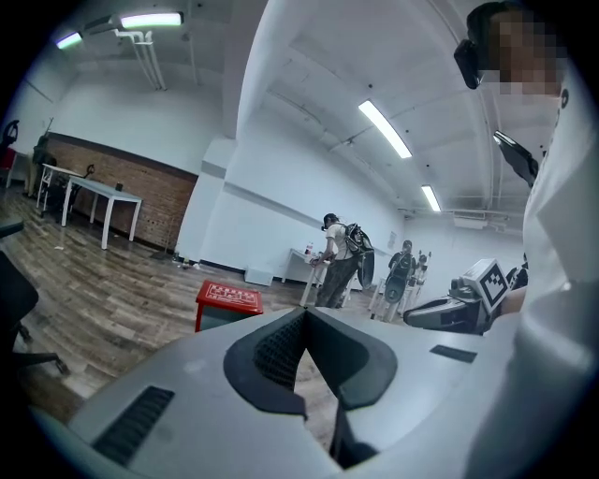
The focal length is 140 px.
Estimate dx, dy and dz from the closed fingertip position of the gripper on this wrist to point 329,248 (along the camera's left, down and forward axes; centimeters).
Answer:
(-32.6, 5.9, 163.2)

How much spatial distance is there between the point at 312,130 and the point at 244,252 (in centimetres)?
278.8

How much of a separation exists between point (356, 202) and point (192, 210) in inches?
136.47

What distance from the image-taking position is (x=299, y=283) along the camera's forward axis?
310.8 cm

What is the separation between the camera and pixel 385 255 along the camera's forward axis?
14.349 ft

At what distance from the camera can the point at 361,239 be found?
5.543 ft

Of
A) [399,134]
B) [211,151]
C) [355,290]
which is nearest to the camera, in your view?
[211,151]

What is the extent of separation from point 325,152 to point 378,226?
102.17 inches

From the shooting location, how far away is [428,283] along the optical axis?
3504 millimetres

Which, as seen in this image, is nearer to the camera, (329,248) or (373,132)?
(329,248)

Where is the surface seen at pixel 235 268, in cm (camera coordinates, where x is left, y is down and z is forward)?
(125.5, 55.0, 245.8)

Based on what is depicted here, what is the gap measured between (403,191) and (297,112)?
3.52 meters

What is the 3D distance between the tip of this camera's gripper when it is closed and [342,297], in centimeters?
264.7

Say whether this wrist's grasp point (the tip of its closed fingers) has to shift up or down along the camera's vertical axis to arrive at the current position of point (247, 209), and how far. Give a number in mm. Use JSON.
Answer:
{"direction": "up", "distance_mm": 602}

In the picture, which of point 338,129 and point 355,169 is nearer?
point 338,129

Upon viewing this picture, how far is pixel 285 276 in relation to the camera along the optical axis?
288.8cm

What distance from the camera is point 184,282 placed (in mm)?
1426

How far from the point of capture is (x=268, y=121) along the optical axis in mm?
2201

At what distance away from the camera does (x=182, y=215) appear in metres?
1.95

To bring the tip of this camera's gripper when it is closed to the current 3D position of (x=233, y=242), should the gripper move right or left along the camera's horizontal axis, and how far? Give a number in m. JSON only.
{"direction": "left", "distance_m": 1.255}

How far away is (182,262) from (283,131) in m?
2.97

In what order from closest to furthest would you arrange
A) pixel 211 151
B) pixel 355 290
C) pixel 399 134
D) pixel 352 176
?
pixel 211 151 → pixel 399 134 → pixel 352 176 → pixel 355 290

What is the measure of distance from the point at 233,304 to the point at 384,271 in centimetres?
501.6

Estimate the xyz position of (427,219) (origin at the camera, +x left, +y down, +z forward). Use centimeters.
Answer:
(-431.3, -69.8, 398.6)

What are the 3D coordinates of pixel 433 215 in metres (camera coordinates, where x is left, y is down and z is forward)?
(-4.462, -0.814, 3.801)

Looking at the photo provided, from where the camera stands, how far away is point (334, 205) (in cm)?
311.6

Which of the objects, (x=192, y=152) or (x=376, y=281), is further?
(x=376, y=281)
